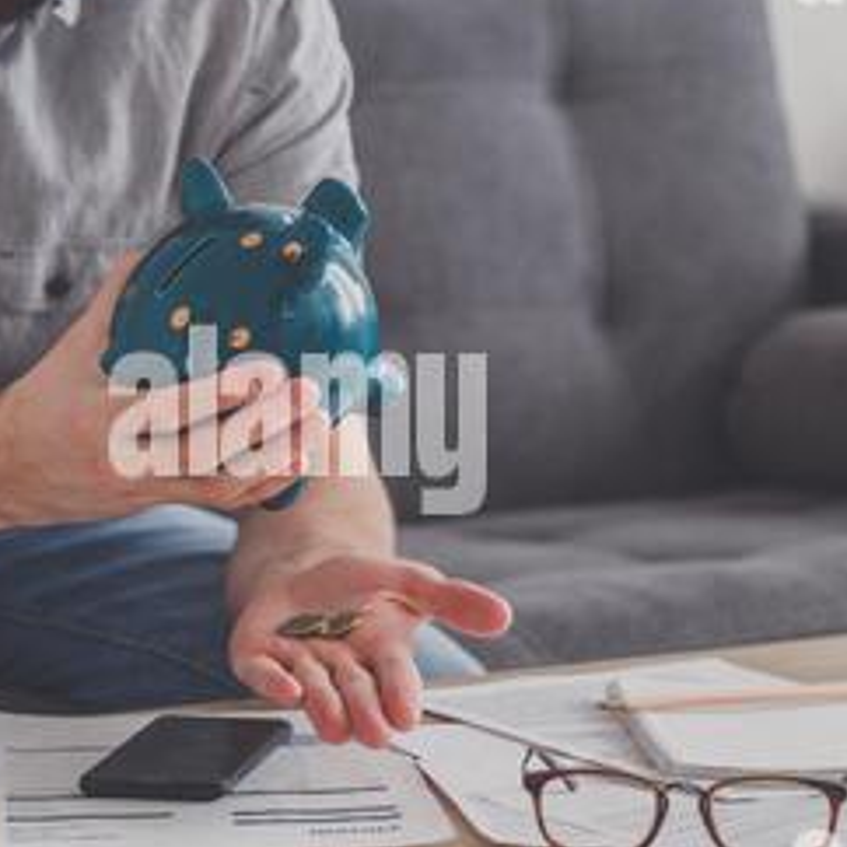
Relative to the camera, the eyeglasses at (722, 810) sits at a depth of 2.22 m.
Measured across, the teal piggy bank at (260, 292) comes to 0.12 m.
The camera sees the black smartphone at (187, 757) at a depth of 2.28 m.
Along its longest axis, the eyeglasses at (722, 810) measures 0.14 m.
The teal piggy bank at (260, 292) has a depth from the camera of 2.24 m.
